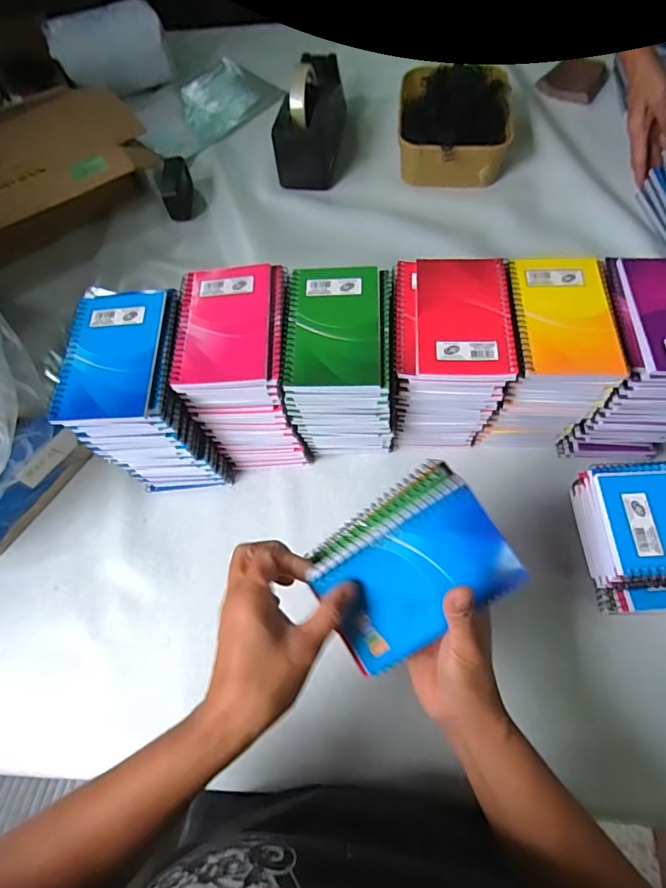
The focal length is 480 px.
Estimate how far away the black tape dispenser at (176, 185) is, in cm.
72.9
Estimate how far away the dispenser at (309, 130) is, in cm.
73.6
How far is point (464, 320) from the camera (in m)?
0.423
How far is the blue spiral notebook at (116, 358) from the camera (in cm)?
42.6
